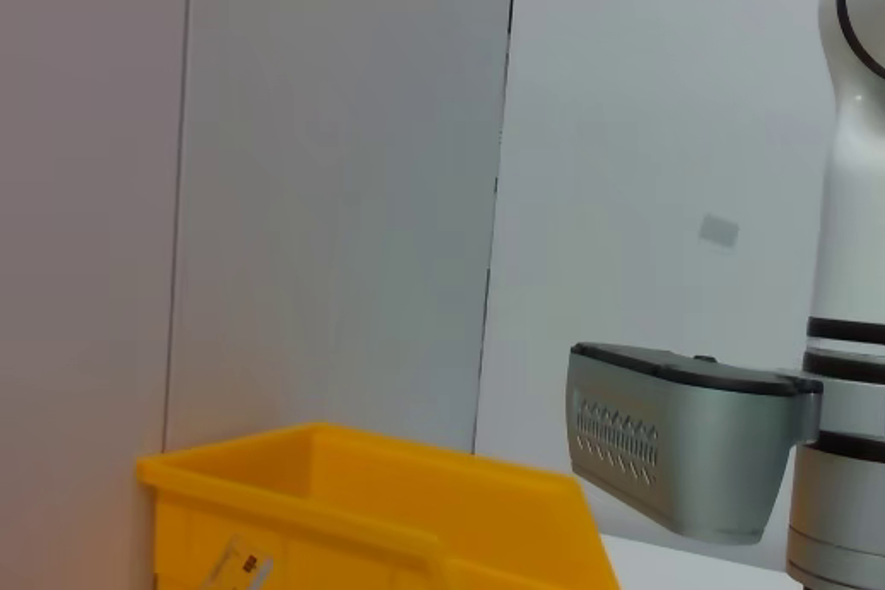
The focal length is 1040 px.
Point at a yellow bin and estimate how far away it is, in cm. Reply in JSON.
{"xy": [441, 587], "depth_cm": 44.4}
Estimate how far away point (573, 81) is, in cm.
86.3
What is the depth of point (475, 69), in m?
0.826
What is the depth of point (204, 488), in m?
0.505
